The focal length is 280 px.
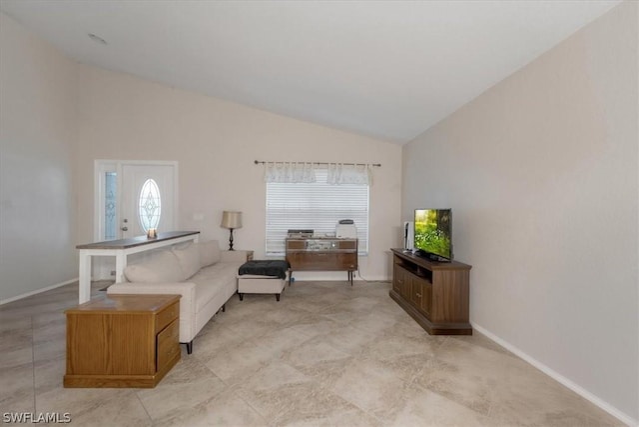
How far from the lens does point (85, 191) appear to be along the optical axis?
15.8 ft

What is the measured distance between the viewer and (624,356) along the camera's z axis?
1.61 metres

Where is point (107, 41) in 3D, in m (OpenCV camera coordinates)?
(-2.77, -2.24, 3.64)

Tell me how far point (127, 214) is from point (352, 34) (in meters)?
4.75

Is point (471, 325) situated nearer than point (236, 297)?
Yes

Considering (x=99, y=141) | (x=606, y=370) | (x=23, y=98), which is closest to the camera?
(x=606, y=370)

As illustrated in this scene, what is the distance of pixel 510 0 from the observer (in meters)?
1.67

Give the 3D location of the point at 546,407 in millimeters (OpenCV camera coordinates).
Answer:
(1418, 1209, 1737)

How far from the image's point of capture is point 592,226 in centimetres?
180

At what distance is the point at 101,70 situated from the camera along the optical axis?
4812mm

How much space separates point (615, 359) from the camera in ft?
5.43

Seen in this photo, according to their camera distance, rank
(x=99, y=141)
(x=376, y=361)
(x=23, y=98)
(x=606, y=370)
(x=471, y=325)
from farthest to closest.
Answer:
(x=99, y=141) > (x=23, y=98) > (x=471, y=325) > (x=376, y=361) > (x=606, y=370)

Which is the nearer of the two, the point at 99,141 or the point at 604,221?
the point at 604,221

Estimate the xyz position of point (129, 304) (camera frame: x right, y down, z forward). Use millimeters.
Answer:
(-1403, 670, 2053)

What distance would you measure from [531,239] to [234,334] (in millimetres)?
2823

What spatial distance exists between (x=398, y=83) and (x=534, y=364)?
2.79 meters

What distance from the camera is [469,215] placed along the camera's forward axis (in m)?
3.05

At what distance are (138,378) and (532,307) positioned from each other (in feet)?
9.90

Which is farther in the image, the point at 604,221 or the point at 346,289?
the point at 346,289

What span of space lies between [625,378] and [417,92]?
2.76 meters

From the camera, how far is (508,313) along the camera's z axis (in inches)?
99.0

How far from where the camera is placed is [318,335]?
2801mm

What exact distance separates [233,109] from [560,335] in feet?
17.0
